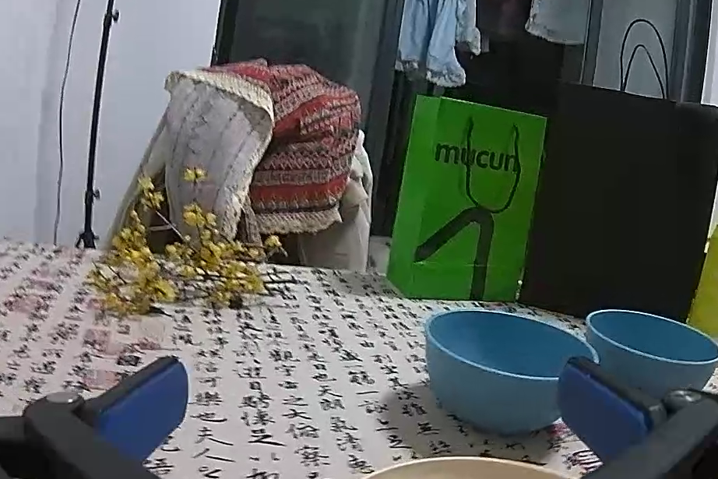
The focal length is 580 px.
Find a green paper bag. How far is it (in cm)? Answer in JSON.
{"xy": [473, 159], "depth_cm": 77.3}
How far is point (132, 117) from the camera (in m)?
1.809
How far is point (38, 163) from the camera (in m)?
1.749
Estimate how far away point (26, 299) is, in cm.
55.1
